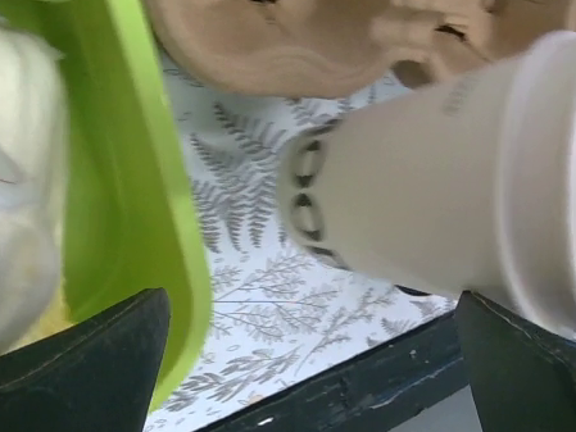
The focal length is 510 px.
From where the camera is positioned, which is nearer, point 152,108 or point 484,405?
point 484,405

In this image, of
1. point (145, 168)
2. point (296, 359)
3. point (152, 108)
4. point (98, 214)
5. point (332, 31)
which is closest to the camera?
point (152, 108)

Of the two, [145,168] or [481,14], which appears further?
[481,14]

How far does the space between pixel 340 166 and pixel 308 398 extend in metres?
0.294

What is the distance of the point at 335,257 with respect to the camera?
0.175 m

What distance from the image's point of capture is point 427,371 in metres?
0.477

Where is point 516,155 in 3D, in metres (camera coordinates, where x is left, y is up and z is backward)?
(-0.051, 0.013, -0.110)

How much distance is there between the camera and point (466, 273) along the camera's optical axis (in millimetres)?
127

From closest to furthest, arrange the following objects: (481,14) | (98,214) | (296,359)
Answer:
1. (98,214)
2. (481,14)
3. (296,359)

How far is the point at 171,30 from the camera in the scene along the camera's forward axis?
16.0cm

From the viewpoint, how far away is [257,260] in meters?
0.308

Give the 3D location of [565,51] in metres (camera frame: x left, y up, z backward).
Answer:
(-0.063, 0.038, -0.113)

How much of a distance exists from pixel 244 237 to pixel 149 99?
0.151 meters

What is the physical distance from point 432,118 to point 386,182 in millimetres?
21

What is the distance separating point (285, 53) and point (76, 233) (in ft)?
0.425

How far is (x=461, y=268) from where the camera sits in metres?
0.128

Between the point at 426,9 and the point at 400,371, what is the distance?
1.125 ft

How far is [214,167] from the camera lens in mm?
267

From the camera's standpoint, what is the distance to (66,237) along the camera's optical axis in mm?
237

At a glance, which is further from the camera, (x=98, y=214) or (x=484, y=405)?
(x=98, y=214)

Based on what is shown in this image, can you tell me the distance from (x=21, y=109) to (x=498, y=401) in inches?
5.76

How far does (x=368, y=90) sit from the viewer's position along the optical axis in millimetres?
292

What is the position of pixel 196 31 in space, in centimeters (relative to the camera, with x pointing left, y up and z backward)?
(2.9, 6.0, -16.7)
